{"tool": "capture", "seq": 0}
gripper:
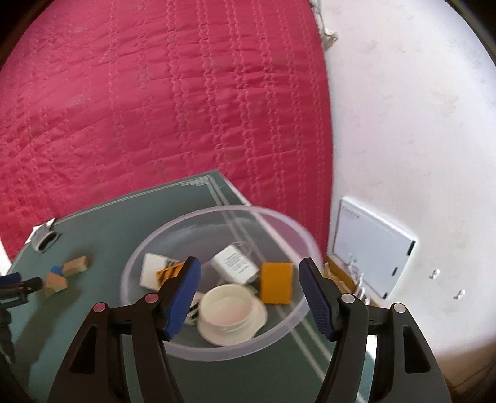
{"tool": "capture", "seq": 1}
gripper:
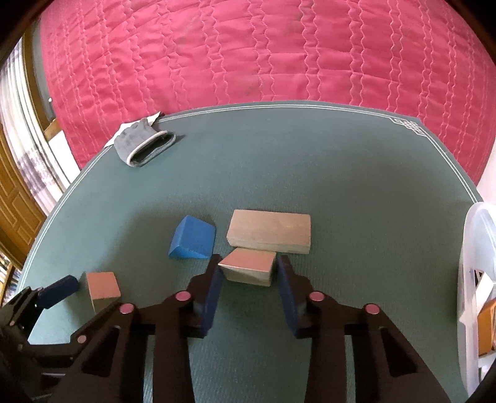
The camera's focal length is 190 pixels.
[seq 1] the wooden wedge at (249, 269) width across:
32 millimetres
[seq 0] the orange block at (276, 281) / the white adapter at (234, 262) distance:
48 millimetres
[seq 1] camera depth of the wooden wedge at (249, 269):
109 millimetres
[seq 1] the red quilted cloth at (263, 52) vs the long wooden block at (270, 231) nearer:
the long wooden block
